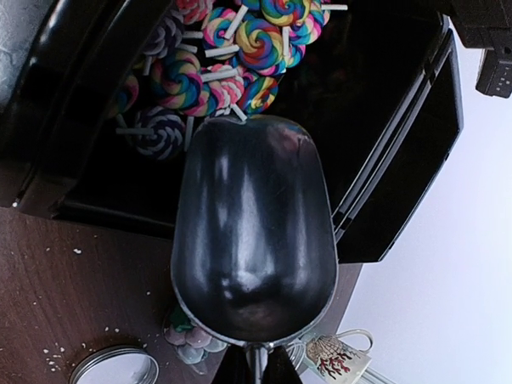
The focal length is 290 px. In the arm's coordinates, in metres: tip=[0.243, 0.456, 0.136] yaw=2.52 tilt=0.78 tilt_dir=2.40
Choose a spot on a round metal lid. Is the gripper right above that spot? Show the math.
Round metal lid: at (115, 377)
Going straight down, the gripper lands at: (121, 225)
Gap right in the image ≈ -0.056 m
Gap up in the image ≈ -0.141 m
Image right, in the arm's axes = (cos(yaw), sin(yaw)) = (cos(2.52), sin(2.52)) = (-0.813, 0.582)
Image up, in the arm's axes = (-sin(yaw), cos(yaw)) = (-0.582, -0.813)
Move = gap right * image right + gap up * image up = -0.056 * (-0.813, 0.582) + (-0.141) * (-0.582, -0.813) = (0.128, 0.082) m
New position = tip + move = (0.243, 0.456) + (0.128, 0.082) = (0.371, 0.538) m
Distance to move = sqrt(0.128^2 + 0.082^2) = 0.152 m
Lined up (within 0.02 m)? 0.152 >= 0.02, so no
